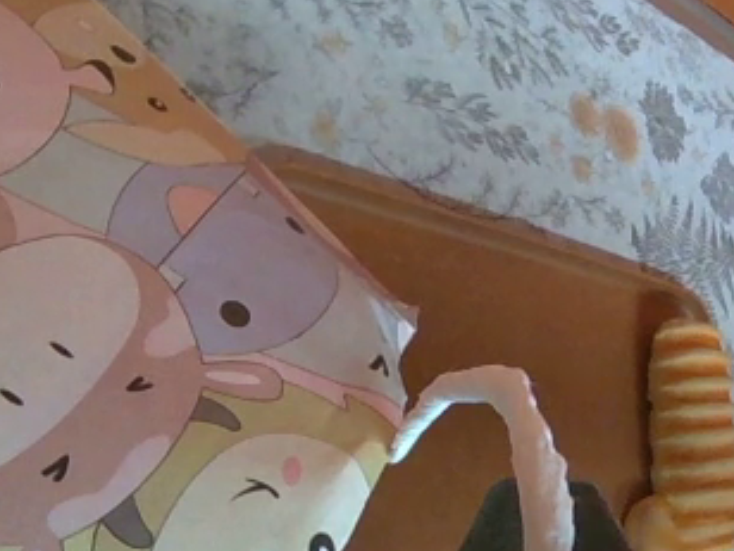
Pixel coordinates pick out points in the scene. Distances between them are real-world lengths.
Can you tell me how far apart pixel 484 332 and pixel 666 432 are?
15.0cm

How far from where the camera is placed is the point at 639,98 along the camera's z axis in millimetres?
631

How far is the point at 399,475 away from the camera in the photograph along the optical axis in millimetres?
438

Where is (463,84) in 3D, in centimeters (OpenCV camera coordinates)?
(5.4, -10.7, 51.5)

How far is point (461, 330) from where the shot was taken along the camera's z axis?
1.569ft

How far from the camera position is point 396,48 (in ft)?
1.59

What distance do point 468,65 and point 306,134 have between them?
0.417ft

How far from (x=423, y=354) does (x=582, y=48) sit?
0.846ft

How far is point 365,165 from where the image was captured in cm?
46.3

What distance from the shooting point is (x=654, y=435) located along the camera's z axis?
0.56 m

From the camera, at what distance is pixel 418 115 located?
48.9 centimetres

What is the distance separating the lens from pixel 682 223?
0.64 metres

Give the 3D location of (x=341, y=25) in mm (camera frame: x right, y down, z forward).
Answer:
(-12, -125, 465)

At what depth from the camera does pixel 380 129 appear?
471 mm

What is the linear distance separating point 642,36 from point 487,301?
27.6cm

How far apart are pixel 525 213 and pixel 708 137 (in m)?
0.24

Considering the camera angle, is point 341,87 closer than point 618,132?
Yes

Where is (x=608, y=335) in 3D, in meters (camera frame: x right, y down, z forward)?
(0.147, 0.037, 0.558)

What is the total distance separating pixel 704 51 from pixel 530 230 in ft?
0.95
